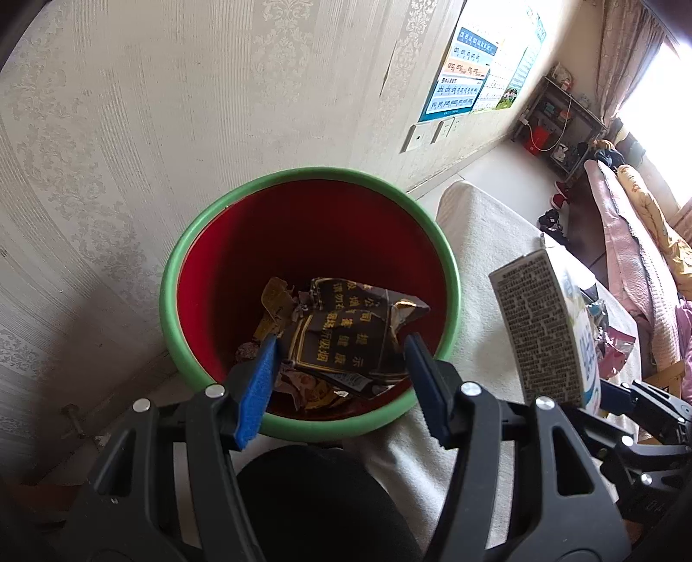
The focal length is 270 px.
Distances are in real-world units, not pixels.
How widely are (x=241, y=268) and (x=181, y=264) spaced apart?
0.387 ft

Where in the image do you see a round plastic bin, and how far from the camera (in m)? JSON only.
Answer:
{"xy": [310, 237], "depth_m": 0.323}

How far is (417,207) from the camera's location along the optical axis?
24.4 cm

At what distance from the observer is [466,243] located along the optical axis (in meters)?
0.291

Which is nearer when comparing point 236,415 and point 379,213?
point 236,415

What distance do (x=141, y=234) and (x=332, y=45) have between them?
0.343 metres

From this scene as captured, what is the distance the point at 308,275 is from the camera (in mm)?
374

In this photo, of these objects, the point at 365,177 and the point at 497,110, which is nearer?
the point at 365,177

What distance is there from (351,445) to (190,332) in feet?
0.496

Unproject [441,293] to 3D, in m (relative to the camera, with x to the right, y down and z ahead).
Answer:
(0.086, 0.019, 0.224)

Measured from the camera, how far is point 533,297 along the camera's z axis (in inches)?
4.10

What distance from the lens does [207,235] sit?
0.221m

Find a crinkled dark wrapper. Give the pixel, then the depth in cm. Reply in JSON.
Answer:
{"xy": [342, 333], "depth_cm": 11.0}

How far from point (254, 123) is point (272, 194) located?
113mm

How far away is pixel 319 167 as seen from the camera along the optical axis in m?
0.259

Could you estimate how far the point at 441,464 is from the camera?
0.520 ft

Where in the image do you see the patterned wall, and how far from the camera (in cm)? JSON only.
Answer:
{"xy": [130, 151], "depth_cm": 18.0}

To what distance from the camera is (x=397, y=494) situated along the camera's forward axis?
139 mm

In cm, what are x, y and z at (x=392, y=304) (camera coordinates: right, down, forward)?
(2.1, 1.4, 11.5)

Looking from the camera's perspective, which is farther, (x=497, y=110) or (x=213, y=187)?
(x=497, y=110)
